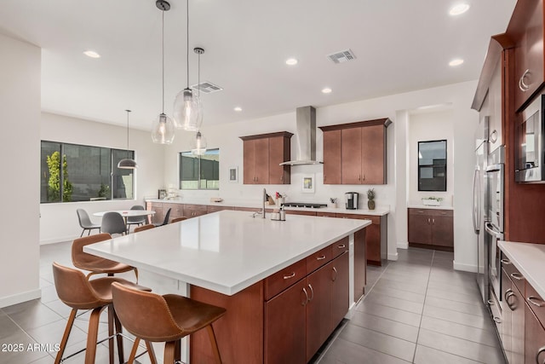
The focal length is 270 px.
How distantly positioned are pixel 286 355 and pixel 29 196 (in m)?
3.39

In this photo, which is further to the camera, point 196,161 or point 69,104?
point 196,161

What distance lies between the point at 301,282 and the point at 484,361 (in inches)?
62.6

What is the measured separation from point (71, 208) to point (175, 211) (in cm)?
234

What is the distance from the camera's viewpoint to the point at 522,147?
1874mm

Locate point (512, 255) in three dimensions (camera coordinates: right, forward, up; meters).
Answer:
(1.51, 1.68, -0.46)

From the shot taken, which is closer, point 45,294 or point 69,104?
point 45,294

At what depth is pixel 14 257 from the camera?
297 centimetres

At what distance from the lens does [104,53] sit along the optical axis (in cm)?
321

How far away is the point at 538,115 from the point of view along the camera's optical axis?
158 centimetres

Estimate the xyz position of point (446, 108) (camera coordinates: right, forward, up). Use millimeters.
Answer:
(3605, 5512, 1516)

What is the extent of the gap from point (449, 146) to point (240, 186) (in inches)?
190

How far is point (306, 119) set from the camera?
537cm

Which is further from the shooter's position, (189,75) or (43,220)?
(43,220)

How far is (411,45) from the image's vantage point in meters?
3.01

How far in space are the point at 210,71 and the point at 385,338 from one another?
3708 mm

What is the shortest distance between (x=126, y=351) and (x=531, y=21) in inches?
142

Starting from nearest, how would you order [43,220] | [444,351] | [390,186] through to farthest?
[444,351]
[390,186]
[43,220]

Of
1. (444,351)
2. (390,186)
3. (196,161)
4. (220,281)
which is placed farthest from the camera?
(196,161)

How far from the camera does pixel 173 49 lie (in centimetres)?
310

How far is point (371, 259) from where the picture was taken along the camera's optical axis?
4371mm

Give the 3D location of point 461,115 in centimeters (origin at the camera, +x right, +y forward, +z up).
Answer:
(292, 412, 103)

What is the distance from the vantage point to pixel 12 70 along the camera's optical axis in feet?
9.71
